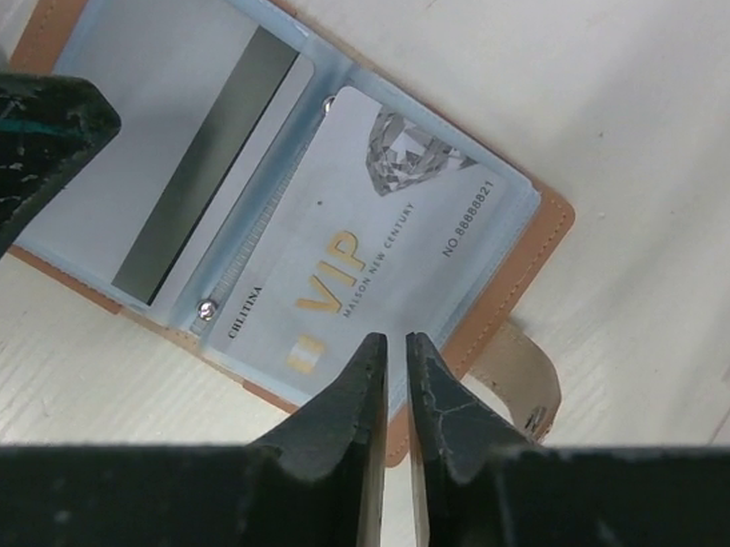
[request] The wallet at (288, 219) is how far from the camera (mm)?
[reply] 164 mm or so.
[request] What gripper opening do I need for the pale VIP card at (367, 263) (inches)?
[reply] The pale VIP card at (367, 263): about 2.4 in.
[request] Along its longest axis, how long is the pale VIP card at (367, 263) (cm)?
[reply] It measures roughly 8.5 cm.
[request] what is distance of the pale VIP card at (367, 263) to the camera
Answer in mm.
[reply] 169 mm.
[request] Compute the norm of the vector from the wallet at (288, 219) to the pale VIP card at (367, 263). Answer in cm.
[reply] Around 2.6 cm.
